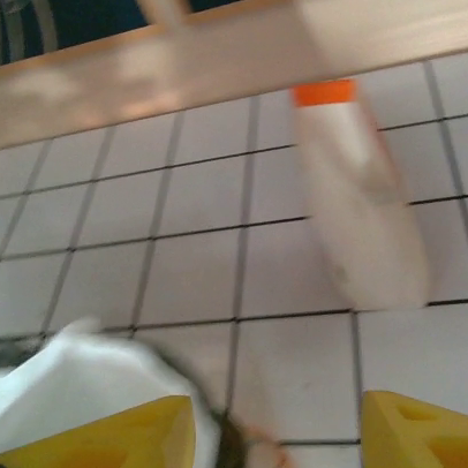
Q: Given that the filter won't move, must the bottle go left or right to reach it?
A: left
Q: The bottle doesn't move, so does the filter have to travel farther from the camera or closer to the camera to get to it?
A: farther
Q: Fingers open to 3 cm. Is the bottle narrow enough for them? Return a boolean.
A: False
Q: On the screen, to get to the filter, which vertical direction does the bottle need to take?
A: down
